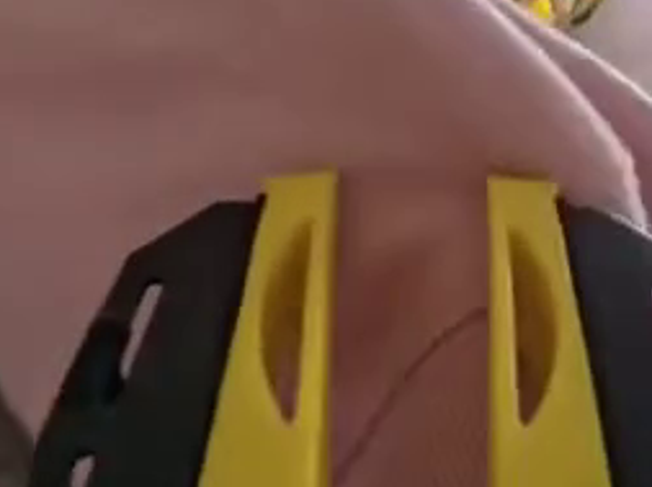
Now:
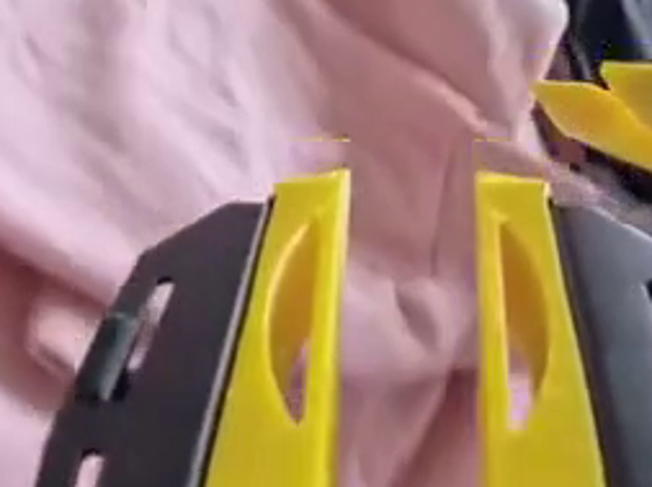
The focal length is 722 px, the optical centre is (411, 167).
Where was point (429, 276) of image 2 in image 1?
hidden
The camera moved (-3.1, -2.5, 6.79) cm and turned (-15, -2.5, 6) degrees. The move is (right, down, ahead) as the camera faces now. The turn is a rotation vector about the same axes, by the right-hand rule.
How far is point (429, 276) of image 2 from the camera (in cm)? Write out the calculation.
Match in image 1: hidden, so can't triangulate
Depth by eye ≈ 33.2 cm
